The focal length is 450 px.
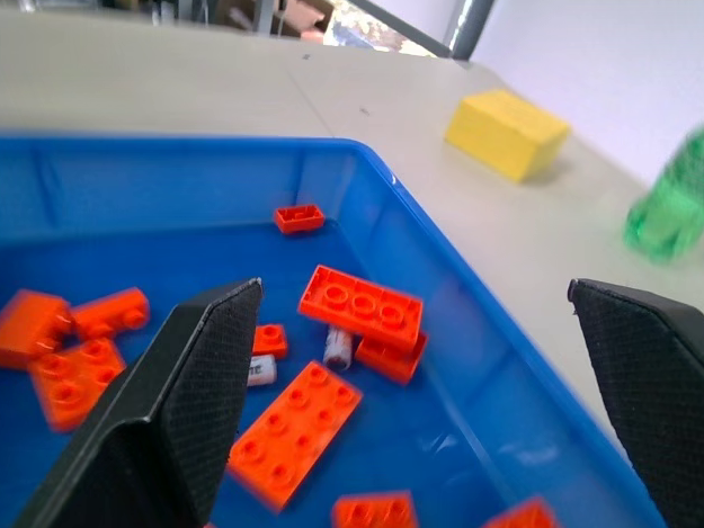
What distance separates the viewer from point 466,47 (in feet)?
2.785

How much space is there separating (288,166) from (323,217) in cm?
4.5

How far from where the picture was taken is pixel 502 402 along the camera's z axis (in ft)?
0.702

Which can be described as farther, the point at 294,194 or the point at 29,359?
the point at 294,194

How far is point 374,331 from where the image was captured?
232mm

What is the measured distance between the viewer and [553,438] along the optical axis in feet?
0.629

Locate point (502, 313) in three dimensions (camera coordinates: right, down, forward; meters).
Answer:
(0.074, 0.024, 0.218)

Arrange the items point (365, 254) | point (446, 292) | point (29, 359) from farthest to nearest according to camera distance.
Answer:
1. point (365, 254)
2. point (446, 292)
3. point (29, 359)

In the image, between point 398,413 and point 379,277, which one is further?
point 379,277

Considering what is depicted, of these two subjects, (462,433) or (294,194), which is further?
(294,194)

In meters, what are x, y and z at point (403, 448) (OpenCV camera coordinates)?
(0.025, 0.088, 0.211)

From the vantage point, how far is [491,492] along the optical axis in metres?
0.210

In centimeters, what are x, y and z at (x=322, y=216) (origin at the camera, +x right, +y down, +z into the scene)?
(-2.0, -3.3, 31.2)

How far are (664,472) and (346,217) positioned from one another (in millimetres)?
262

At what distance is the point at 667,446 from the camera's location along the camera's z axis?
7.0 cm

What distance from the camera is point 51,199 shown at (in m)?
0.232

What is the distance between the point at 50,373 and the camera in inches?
7.19

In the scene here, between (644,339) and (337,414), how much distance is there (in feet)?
0.509

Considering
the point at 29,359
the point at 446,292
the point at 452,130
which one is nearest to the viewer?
the point at 29,359

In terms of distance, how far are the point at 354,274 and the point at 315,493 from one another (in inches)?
5.68

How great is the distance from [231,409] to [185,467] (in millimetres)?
17

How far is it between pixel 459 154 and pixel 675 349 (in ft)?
1.531

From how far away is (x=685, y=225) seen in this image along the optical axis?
0.421m
